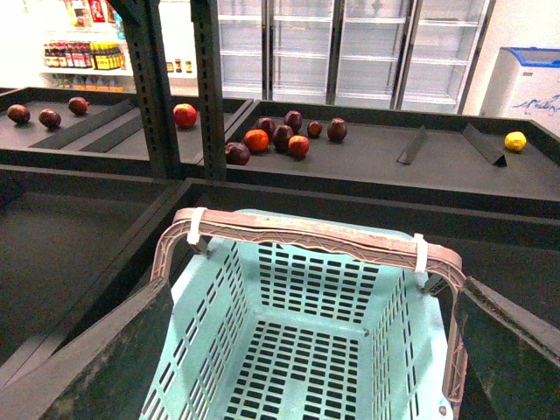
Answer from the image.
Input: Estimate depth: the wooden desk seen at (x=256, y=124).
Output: not in frame
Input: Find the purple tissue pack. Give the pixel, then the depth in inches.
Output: not visible
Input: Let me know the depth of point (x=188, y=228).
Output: 13.9 in
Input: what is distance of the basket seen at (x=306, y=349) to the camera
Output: 21.7 in
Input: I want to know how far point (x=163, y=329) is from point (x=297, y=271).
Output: 18.4 in
